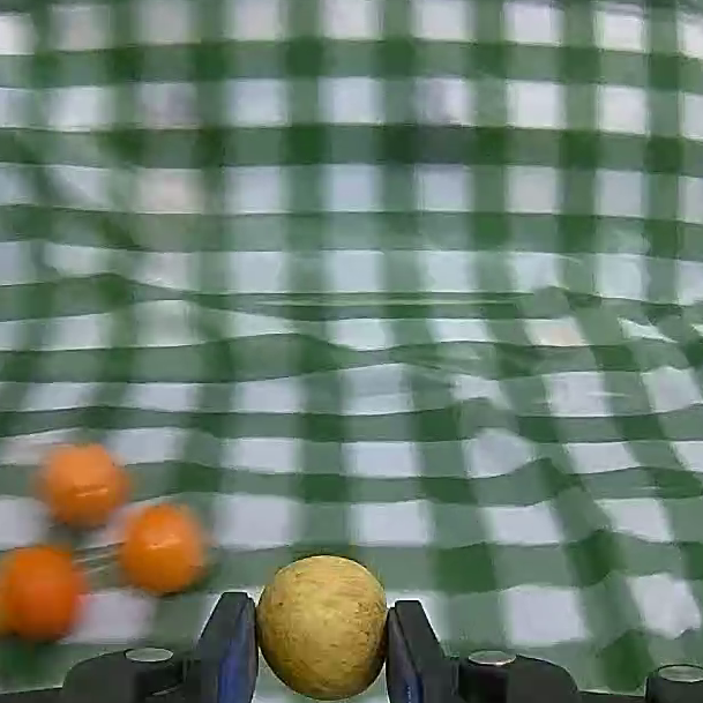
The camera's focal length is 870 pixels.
**Question:** How wide do my fingers need to spread to hold the orange at pixel (159, 551)?
**Answer:** 36 millimeters.

**Question:** What is the true 3D distance from the orange at pixel (159, 551) to the green checked cloth at pixel (634, 207)?
**Answer:** 394 millimeters.

**Question:** Depth to the green checked cloth, please.
**Answer:** 546 millimeters.

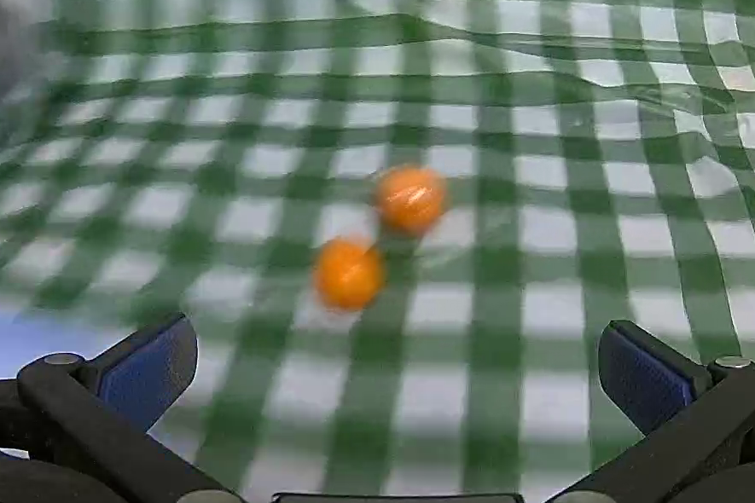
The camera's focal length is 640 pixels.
**Question:** How wide do my fingers need to spread to hold the orange fruit at pixel (349, 276)?
**Answer:** 36 millimeters.

**Question:** Depth to the orange fruit at pixel (349, 276), please.
**Answer:** 327 millimeters.

